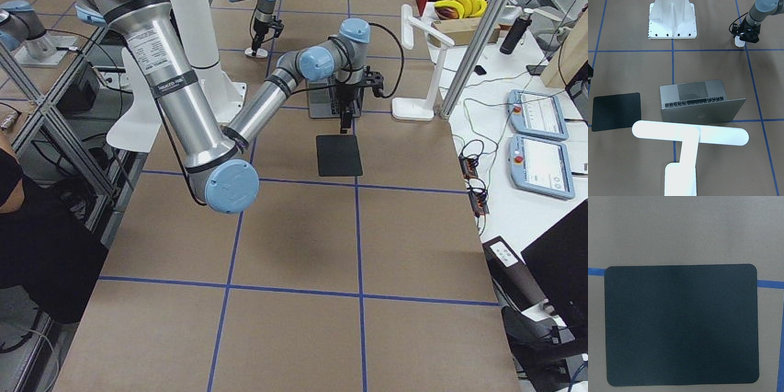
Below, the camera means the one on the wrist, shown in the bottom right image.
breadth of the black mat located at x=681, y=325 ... 0.209 metres
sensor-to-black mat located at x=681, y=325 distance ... 0.370 metres
